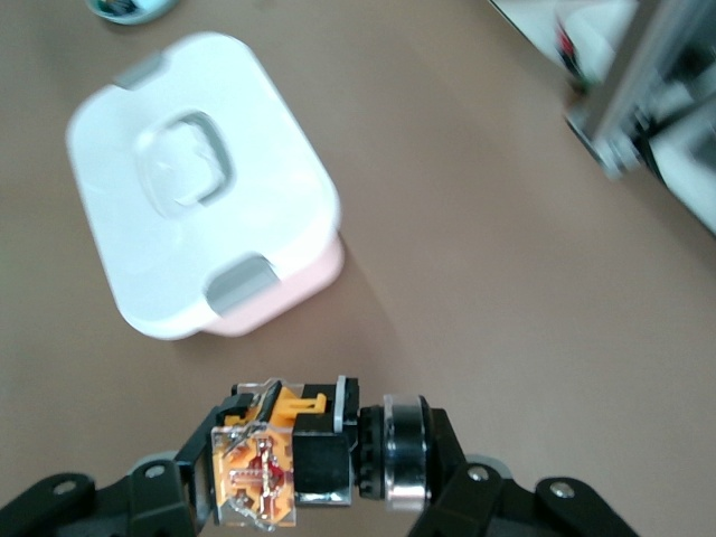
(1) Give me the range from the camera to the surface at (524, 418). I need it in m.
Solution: 0.445
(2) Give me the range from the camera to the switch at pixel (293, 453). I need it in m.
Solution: 0.123
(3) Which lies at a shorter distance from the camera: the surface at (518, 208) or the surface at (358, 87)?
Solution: surface at (518, 208)
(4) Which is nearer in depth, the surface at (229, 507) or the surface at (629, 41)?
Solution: surface at (229, 507)
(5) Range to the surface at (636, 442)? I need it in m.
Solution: 0.419
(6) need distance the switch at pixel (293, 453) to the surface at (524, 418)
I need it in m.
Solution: 0.386
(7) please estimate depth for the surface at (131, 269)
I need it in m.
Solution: 0.425
